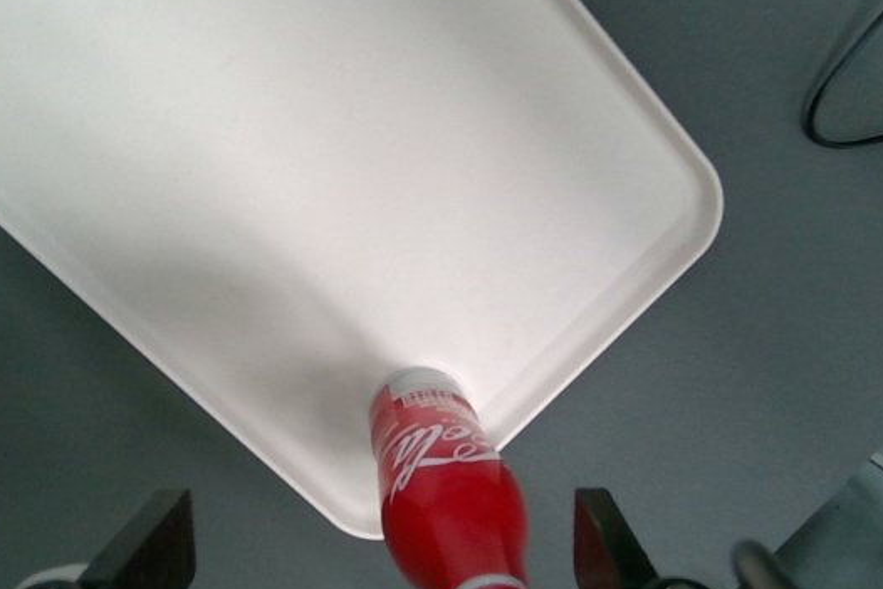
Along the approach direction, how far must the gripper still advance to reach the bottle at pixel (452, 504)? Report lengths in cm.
Around 4.4 cm to go.
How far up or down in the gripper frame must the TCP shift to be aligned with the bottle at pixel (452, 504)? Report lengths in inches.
Move 0.9 in down.
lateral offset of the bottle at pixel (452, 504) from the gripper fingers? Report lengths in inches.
About 0.8 in to the right.
